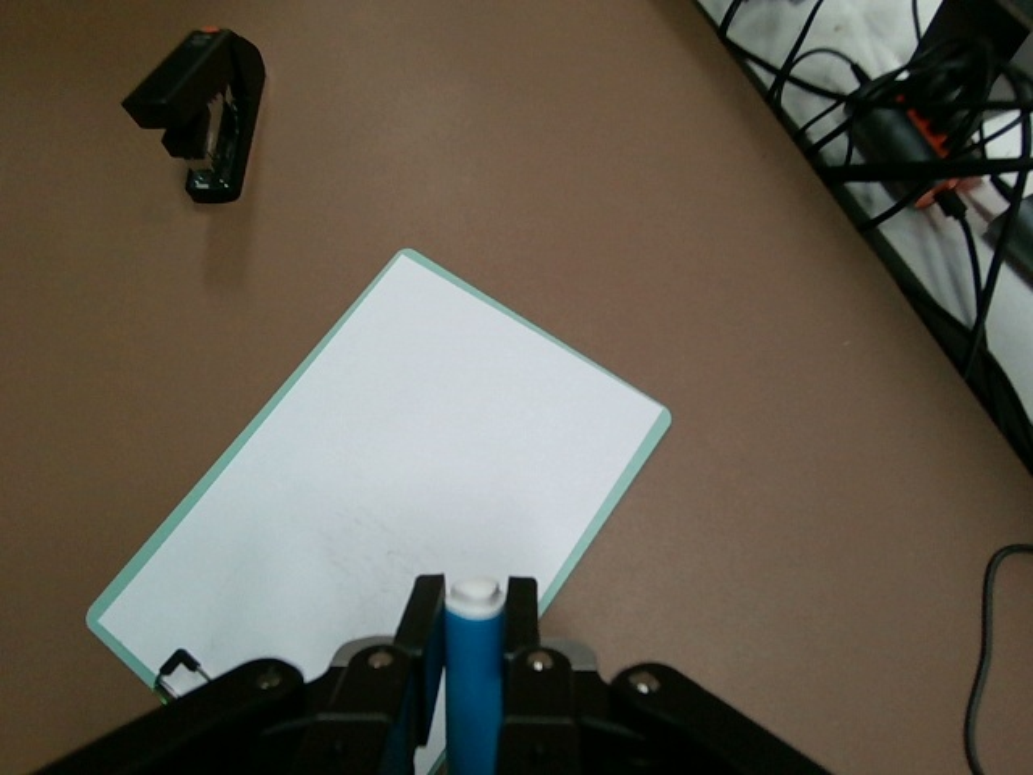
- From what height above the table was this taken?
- 14.9 inches
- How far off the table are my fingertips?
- 8.0 inches
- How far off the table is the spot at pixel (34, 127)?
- 0.0 inches
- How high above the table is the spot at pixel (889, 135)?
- 0.9 inches
